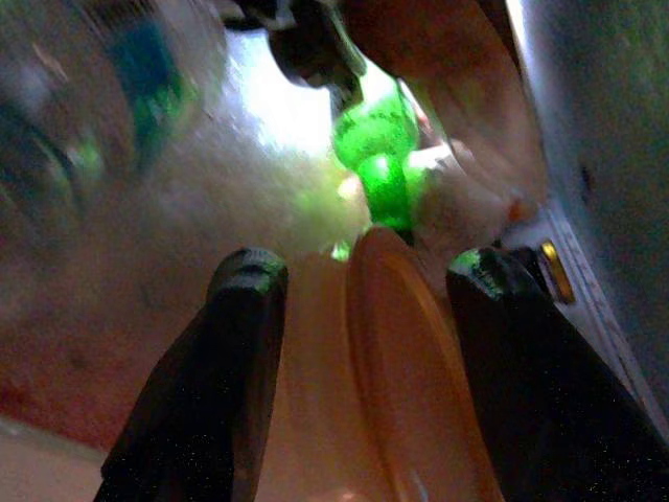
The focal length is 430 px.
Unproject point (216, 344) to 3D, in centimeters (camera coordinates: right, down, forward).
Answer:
(-1.9, 1.5, 6.6)

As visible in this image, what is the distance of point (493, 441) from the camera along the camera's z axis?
7.3 centimetres

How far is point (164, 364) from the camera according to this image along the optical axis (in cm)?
6.4

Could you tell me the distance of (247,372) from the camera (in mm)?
65

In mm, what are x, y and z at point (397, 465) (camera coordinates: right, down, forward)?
(13, 44, 86)

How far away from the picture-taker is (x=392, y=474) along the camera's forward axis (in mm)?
85

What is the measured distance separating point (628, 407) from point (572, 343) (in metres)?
0.01

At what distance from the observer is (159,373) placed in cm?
6.3

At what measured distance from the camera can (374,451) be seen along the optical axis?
0.09m

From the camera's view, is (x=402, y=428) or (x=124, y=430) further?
(x=402, y=428)

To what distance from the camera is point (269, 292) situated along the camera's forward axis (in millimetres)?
80

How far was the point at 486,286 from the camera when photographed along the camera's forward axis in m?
0.08

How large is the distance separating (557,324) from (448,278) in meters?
0.03

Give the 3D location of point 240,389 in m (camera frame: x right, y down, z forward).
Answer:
(-0.014, 0.021, 0.063)

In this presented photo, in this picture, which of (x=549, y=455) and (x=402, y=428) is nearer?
(x=549, y=455)

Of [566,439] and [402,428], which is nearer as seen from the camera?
[566,439]

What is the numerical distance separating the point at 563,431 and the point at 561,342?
13 mm

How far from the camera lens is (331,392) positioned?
0.09 m

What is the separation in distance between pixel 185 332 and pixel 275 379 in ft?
0.07

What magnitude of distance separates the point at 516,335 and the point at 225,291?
2.00 inches
